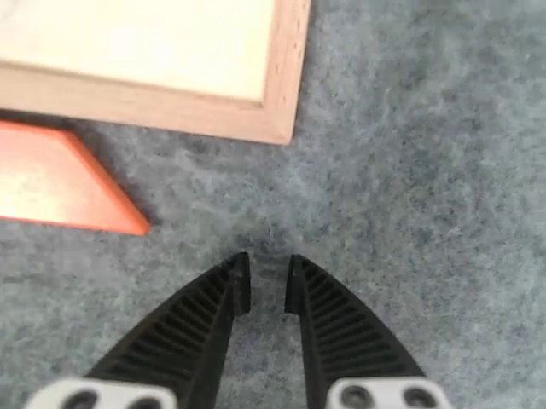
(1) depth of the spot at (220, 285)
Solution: approximately 0.107m
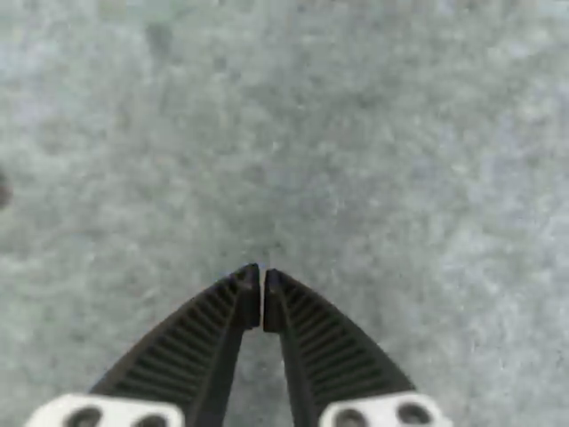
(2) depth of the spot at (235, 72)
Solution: approximately 0.140m
